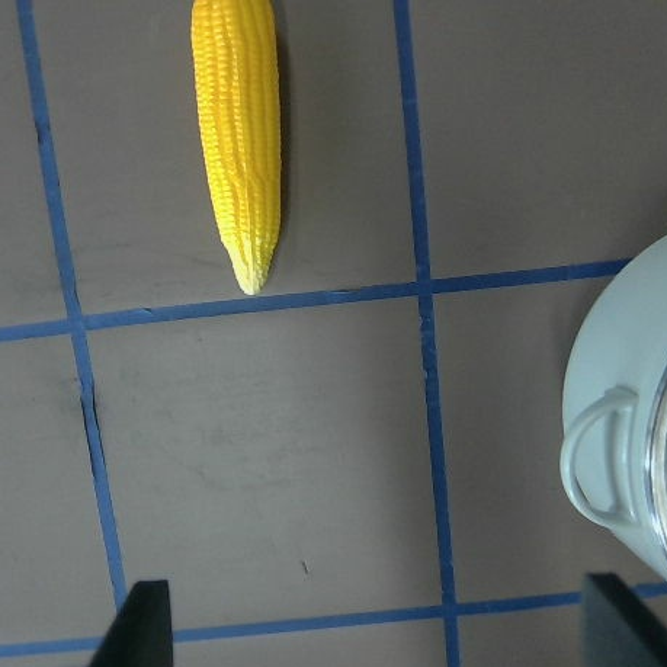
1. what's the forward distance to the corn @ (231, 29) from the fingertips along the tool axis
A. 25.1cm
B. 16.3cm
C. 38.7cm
A. 25.1cm
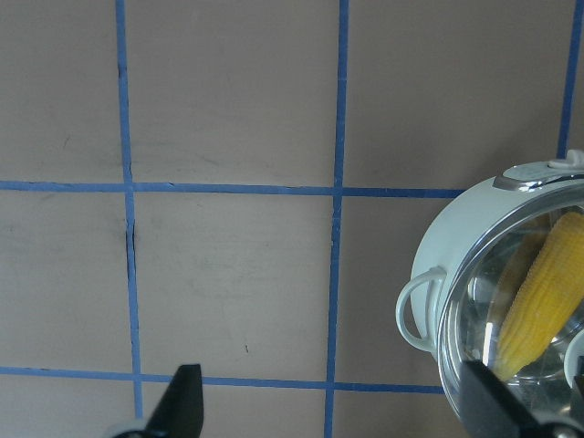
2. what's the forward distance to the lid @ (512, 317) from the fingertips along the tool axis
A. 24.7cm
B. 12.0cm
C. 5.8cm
A. 24.7cm
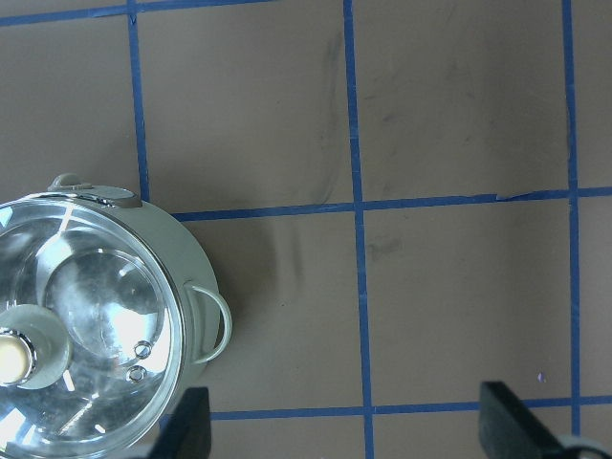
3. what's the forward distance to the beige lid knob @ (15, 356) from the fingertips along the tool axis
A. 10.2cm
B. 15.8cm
B. 15.8cm
